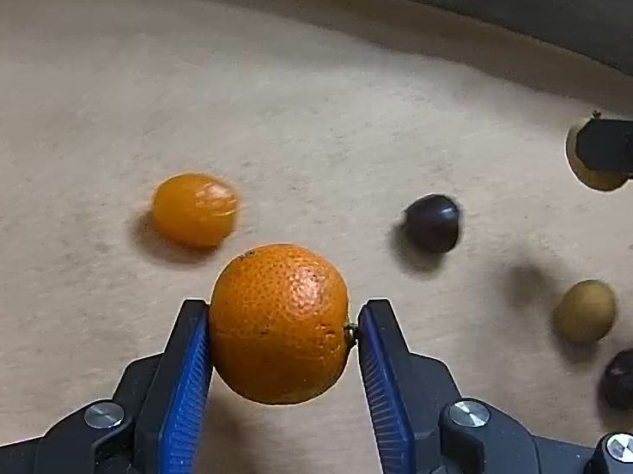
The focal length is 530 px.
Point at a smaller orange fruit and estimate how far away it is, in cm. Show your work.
Location: (194, 207)
Edge pixels: (152, 202), (235, 218)
Span in the image = √((235 - 152)² + (218 - 202)²) = 85 px
True span ≈ 2.7 cm
Distance from the camera = focal length × true span / span in the image = 530 × 2.7 / 85 = 16.8 cm
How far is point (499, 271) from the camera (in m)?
0.196
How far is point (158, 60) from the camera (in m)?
0.223
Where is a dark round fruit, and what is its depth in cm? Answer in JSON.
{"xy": [629, 378], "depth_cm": 15.7}
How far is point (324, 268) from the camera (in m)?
0.115
